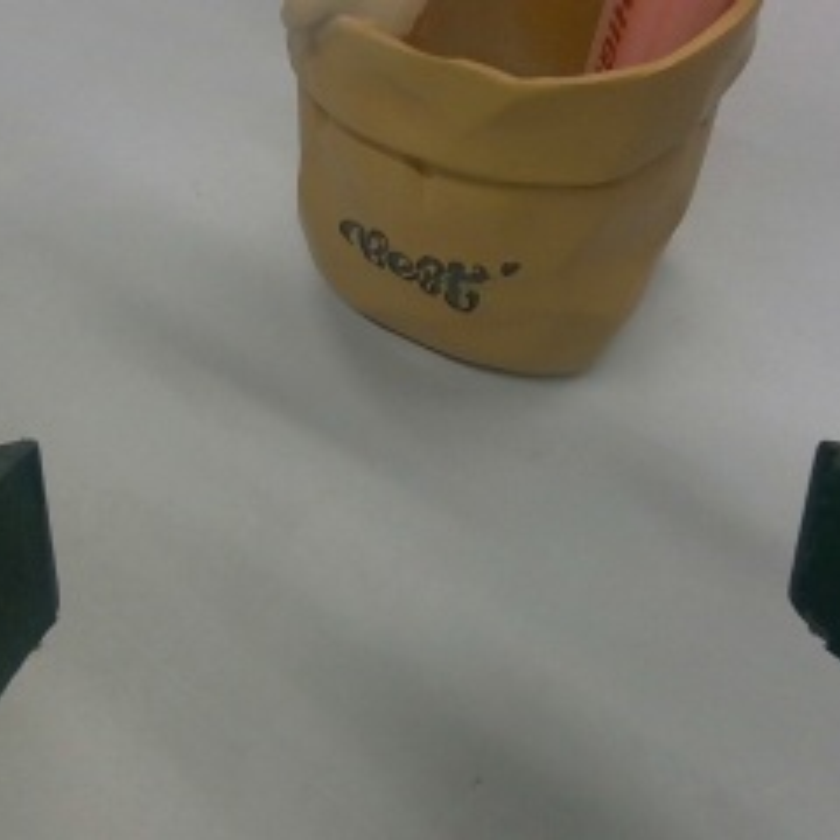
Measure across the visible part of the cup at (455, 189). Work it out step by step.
True span ≈ 7.4 cm
Opposite edges: (299, 189), (691, 189)
Span in pixels = 691 − 299 = 392 px
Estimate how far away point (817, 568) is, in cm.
8.5
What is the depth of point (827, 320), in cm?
16.5
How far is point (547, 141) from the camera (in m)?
0.111
